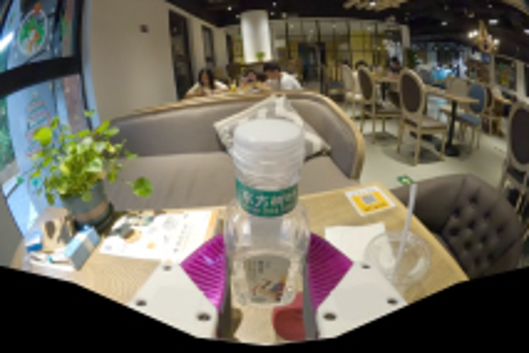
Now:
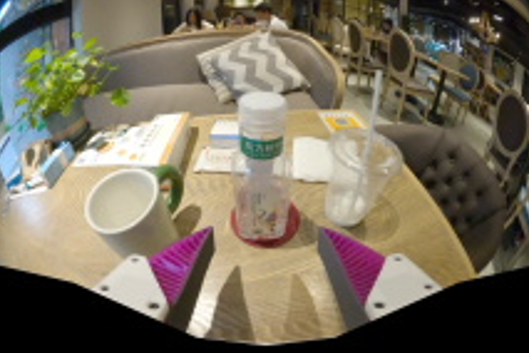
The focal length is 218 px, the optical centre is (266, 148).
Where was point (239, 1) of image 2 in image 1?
[249, 57]
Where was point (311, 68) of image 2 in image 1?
[329, 130]
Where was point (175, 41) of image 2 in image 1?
[191, 107]
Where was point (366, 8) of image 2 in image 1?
[370, 47]
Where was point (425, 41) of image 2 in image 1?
[431, 69]
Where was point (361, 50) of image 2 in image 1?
[373, 97]
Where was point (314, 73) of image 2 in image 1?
[332, 135]
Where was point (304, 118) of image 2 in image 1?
[332, 200]
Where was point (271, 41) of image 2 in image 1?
[287, 104]
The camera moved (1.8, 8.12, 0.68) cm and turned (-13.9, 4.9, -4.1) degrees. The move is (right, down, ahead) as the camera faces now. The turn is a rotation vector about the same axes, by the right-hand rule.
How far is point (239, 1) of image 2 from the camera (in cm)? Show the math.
Same point in image 1: (249, 57)
Lens distortion: too large to triangulate
Depth ≈ 400.7 cm
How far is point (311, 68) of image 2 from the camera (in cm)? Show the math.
Same point in image 1: (329, 130)
Lens distortion: too large to triangulate
Depth ≈ 112.1 cm
